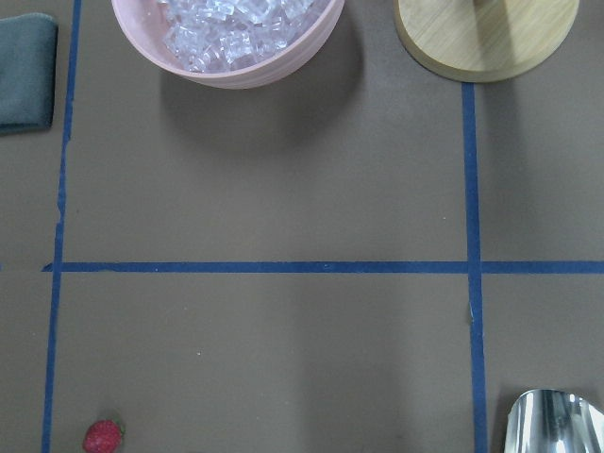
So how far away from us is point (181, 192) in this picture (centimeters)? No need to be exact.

43 cm.

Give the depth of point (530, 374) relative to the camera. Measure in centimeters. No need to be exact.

It's roughly 34 cm from the lens.

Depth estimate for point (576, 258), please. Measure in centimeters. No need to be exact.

34 cm or so.

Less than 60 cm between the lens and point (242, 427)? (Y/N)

Y

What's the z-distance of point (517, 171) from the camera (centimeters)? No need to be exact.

Its depth is about 36 cm.

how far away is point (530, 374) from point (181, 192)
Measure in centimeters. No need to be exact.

Close to 34 cm.

